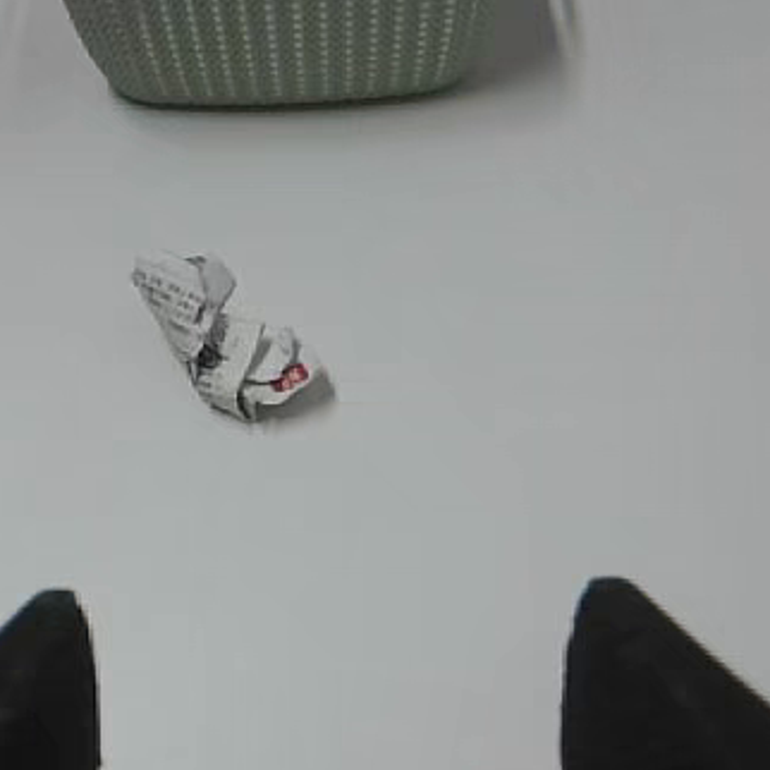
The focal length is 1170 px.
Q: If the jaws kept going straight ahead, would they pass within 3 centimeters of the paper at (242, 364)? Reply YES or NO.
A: NO
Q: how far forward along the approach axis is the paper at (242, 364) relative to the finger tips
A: 0.292 meters forward.
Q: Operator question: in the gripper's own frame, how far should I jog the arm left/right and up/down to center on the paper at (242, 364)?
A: 0.028 meters left, then 0.077 meters down.
